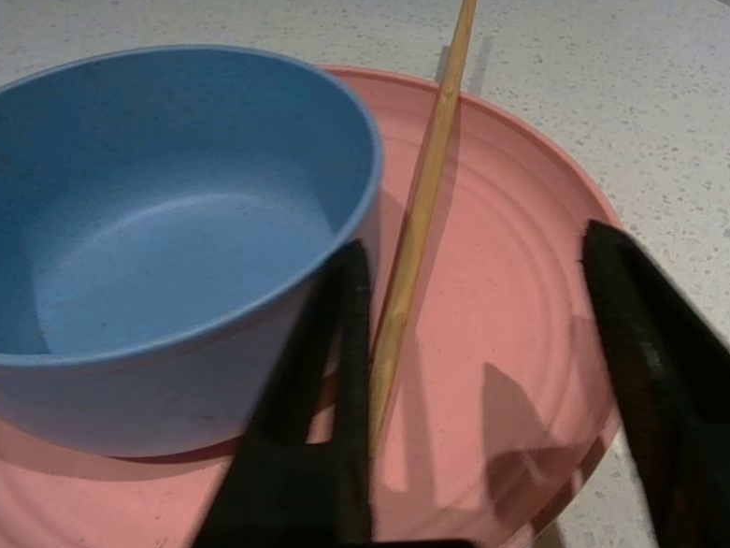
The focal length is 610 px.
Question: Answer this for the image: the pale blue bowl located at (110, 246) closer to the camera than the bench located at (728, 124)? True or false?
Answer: true

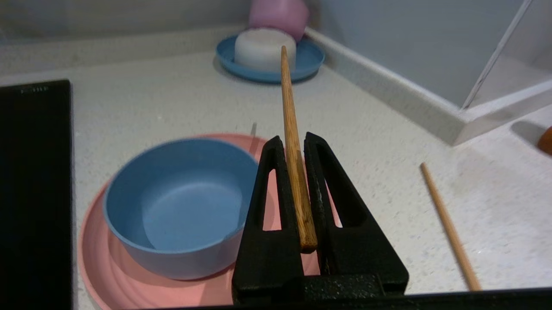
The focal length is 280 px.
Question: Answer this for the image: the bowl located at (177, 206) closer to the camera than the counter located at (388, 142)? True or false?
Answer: true

